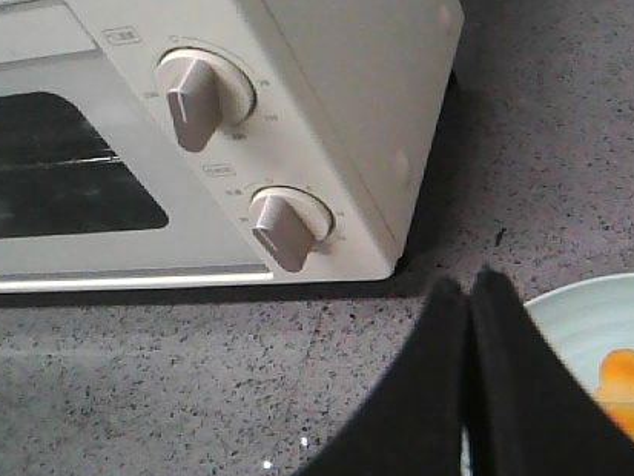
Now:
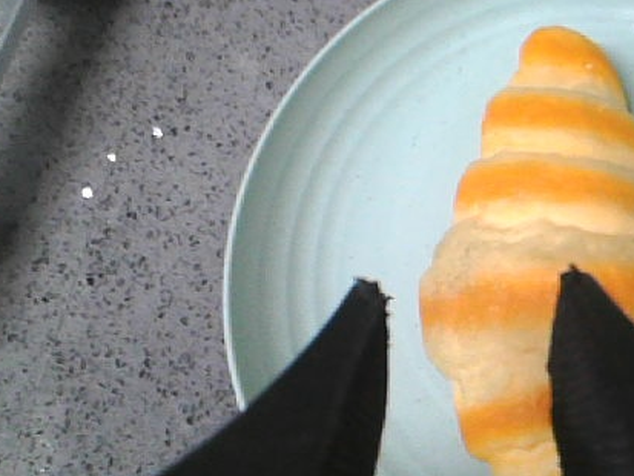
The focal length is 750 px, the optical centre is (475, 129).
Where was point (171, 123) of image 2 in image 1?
[315, 434]
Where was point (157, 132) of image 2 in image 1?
[304, 442]
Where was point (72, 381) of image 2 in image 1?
out of view
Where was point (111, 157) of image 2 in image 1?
[266, 464]
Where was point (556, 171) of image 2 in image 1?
hidden
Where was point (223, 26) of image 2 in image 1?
[359, 349]
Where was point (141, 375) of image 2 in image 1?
out of view
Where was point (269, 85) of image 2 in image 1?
hidden
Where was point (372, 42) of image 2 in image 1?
hidden
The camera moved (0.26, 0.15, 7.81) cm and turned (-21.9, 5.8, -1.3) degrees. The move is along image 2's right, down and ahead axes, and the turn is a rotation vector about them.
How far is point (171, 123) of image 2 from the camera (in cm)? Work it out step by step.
Match in image 1: (315, 434)
Lens distortion: small
With the camera's turn undone = (315, 434) rotated by (21.9, -5.8, 1.3) degrees = (244, 131)
Disparity in x = 244 − 171 = 73 px
Pixels from centre = 244 − 475 = -231 px
Depth = (focal length × move right − pixels from centre × move ahead) ÷ disparity = (750 × 0.26 − (-231) × 7.81) ÷ 73 = (195 − (-1804.11)) ÷ 73 = 1999.11 ÷ 73 = 27.4 cm
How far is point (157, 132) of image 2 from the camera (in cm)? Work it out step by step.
Match in image 1: (304, 442)
Lens distortion: small
With the camera's turn undone = (304, 442) rotated by (21.9, -5.8, 1.3) degrees = (234, 138)
Disparity in x = 234 − 157 = 77 px
Pixels from centre = 234 − 475 = -241 px
Depth = (focal length × move right − pixels from centre × move ahead) ÷ disparity = (750 × 0.26 − (-241) × 7.81) ÷ 77 = (195 − (-1882.21)) ÷ 77 = 2077.21 ÷ 77 = 27.0 cm
